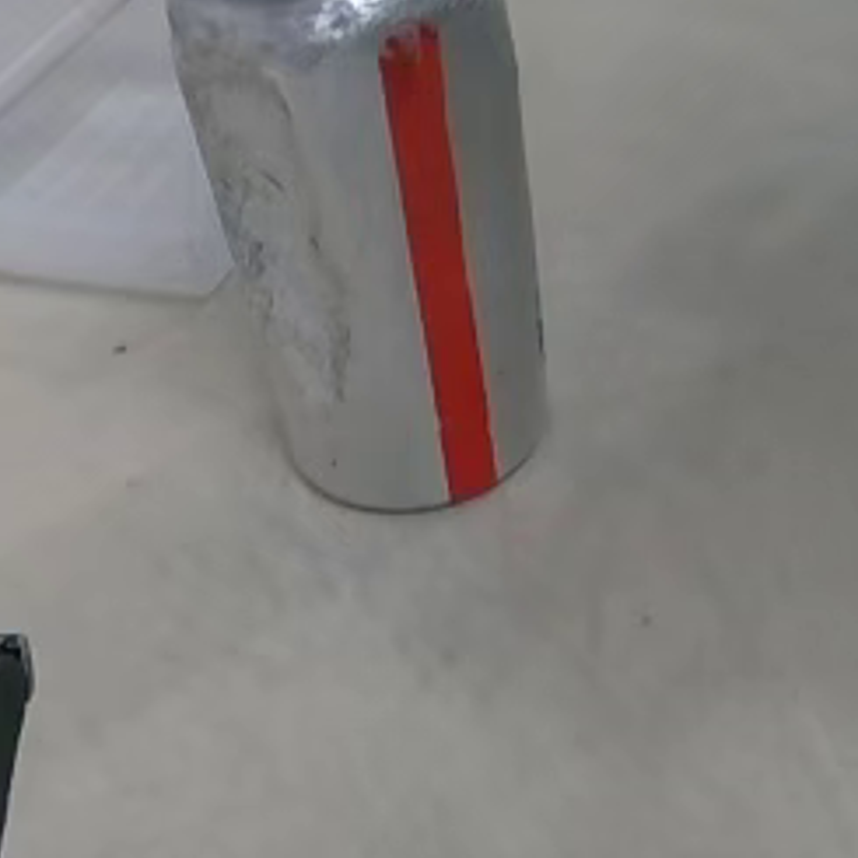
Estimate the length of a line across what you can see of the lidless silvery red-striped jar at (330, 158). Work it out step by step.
True size ≈ 4.7 cm
Edges: (213, 181), (519, 122)
Apparent size = √((519 − 213)² + (181 − 122)²) = 312 px
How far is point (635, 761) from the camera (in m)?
0.21
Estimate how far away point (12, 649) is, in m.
0.10
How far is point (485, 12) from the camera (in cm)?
19.4
